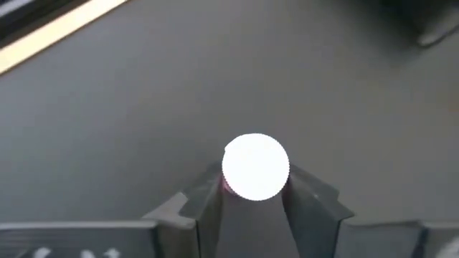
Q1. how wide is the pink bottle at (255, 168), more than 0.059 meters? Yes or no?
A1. No.

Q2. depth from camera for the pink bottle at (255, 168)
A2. 9.3 centimeters.

